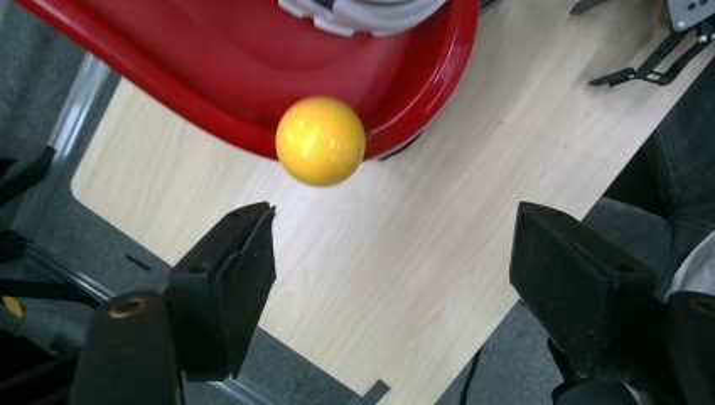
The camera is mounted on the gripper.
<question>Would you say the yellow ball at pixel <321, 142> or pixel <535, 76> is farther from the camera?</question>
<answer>Pixel <535, 76> is the more distant one.</answer>
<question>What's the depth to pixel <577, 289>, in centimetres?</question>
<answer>Depth: 7.3 cm.</answer>
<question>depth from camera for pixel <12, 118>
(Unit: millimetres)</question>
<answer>Pixel <12, 118> sits about 1170 mm away.</answer>
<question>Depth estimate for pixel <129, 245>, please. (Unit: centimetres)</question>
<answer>119.1 cm, roughly.</answer>
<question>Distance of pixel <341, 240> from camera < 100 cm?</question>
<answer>Yes</answer>
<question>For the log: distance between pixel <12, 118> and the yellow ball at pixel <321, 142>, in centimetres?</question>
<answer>The distance is about 154.3 cm.</answer>
